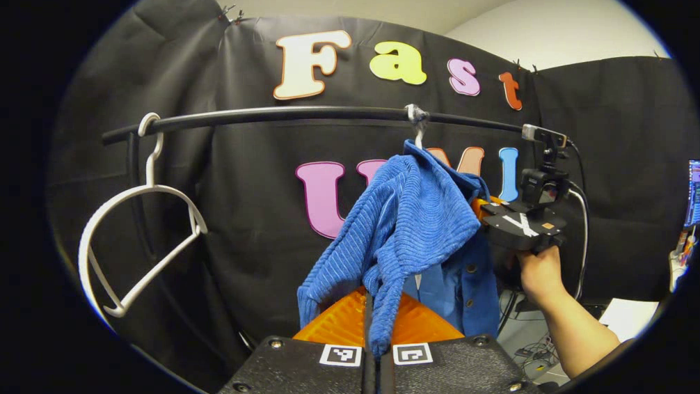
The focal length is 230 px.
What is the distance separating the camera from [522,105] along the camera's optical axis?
33.35 inches

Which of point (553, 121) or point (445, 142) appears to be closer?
point (445, 142)

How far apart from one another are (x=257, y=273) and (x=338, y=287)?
60.4cm

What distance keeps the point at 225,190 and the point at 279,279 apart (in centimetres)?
35.1

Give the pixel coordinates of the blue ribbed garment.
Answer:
(404, 227)

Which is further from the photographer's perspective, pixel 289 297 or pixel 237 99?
pixel 289 297

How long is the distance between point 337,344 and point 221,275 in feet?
2.197

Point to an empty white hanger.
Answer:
[140, 241]

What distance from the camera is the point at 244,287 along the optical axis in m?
0.597

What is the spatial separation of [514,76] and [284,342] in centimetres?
149.8

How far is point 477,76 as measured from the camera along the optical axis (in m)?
0.764

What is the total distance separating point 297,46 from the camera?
0.568 m

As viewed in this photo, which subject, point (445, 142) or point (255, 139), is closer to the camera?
point (255, 139)

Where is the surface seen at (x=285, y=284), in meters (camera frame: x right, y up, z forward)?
(-0.214, -0.321, 0.651)

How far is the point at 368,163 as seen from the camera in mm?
678

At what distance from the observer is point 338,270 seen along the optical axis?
13.3cm

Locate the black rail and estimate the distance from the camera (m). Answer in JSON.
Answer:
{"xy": [293, 114], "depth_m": 0.215}

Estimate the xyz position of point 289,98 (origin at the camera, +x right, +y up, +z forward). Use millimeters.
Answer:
(-194, 335, 600)

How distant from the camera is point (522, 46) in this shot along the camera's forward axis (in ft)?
2.777

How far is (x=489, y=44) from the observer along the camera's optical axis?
1089mm
